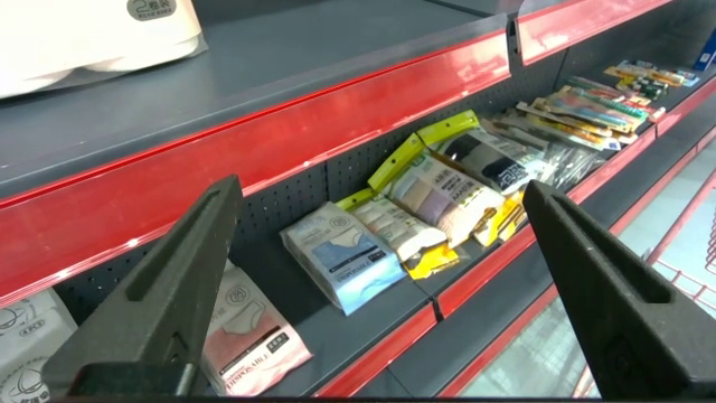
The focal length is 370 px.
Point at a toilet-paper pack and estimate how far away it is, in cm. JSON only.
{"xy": [347, 258], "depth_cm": 60.5}
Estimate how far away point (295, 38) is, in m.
0.278
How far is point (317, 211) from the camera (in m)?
0.726
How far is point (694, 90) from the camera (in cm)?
113.5
